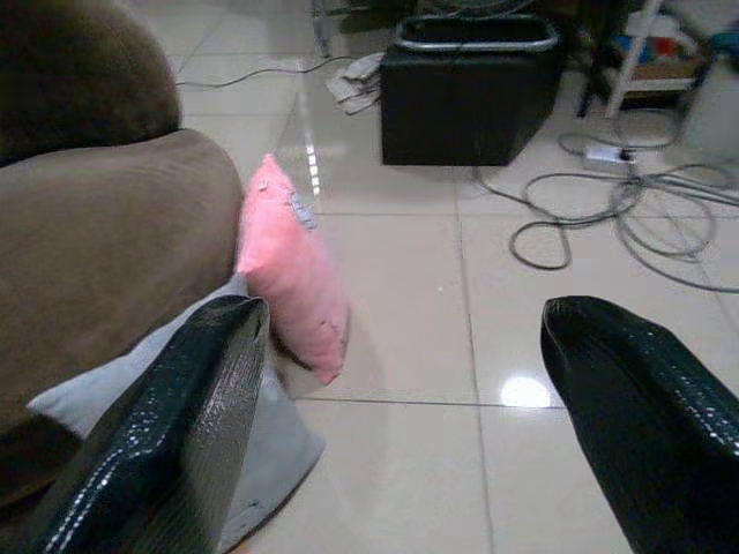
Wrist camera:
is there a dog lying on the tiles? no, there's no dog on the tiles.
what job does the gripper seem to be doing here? picking up cushions off the floor
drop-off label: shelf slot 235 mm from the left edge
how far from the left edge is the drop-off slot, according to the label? 235 mm
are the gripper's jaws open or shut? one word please open
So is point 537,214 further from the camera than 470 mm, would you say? yep
